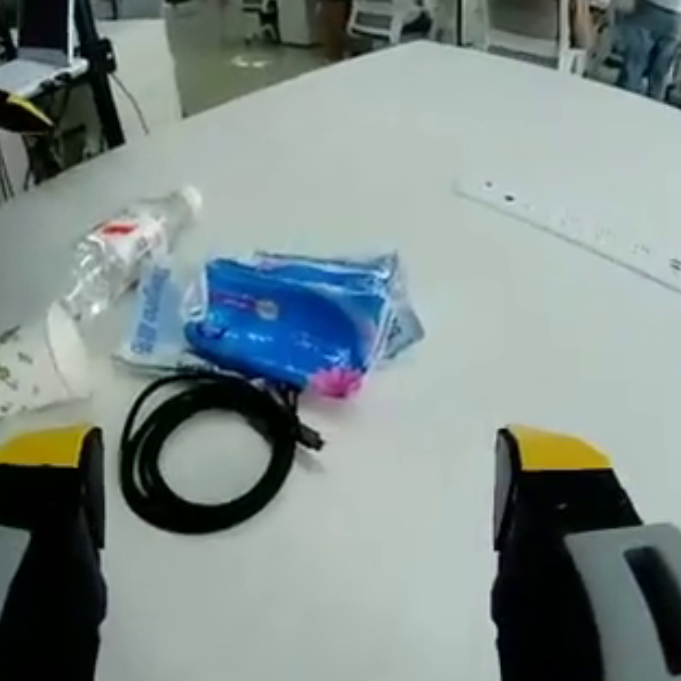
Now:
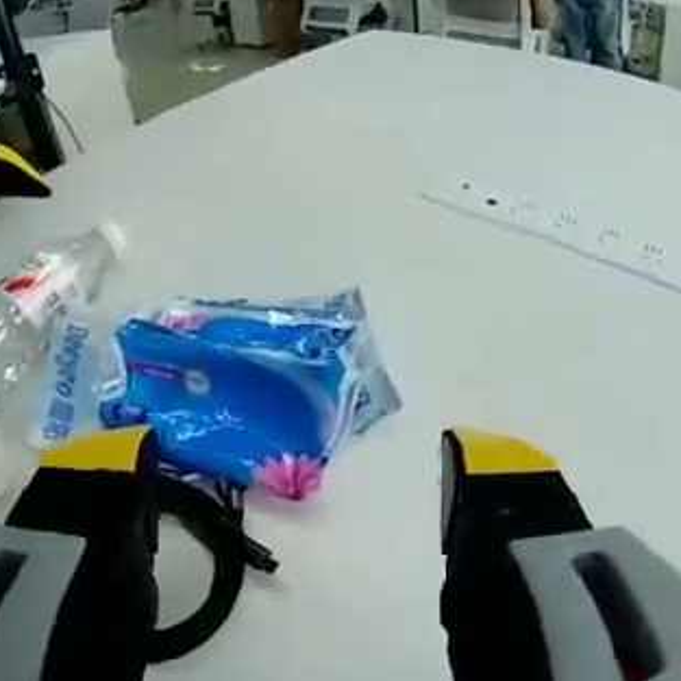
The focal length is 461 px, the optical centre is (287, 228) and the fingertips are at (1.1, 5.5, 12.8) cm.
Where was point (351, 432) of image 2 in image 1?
[385, 353]
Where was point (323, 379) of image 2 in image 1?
[368, 307]
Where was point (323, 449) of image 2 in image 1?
[363, 361]
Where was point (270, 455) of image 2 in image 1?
[322, 366]
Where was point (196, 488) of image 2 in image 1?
[261, 390]
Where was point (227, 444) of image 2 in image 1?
[288, 356]
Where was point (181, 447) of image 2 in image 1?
[252, 358]
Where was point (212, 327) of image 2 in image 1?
[282, 269]
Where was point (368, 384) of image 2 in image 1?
[400, 320]
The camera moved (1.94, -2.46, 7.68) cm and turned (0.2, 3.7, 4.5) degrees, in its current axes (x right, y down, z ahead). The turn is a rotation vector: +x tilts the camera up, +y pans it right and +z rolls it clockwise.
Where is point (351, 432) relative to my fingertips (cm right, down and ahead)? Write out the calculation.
Same point in image 1: (385, 353)
Lens distortion: too large to triangulate
Depth ≈ 22.0 cm
Right of the camera ≈ 3.3 cm
Down from the camera ≈ 10.6 cm
From the fingertips = (right, down, depth) - fingertips = (3.3, 10.6, 22.0) - (1.1, 5.5, 12.8) = (2.2, 5.1, 9.2) cm
Between the fingers? no
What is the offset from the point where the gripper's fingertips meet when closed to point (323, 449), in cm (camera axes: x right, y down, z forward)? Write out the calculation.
Same point in image 1: (363, 361)
Lens distortion: too large to triangulate
Depth ≈ 19.8 cm
Right of the camera ≈ 1.7 cm
Down from the camera ≈ 10.4 cm
From the fingertips = (right, down, depth) - fingertips = (1.7, 10.4, 19.8) - (1.1, 5.5, 12.8) = (0.6, 4.9, 7.0) cm
Between the fingers? no
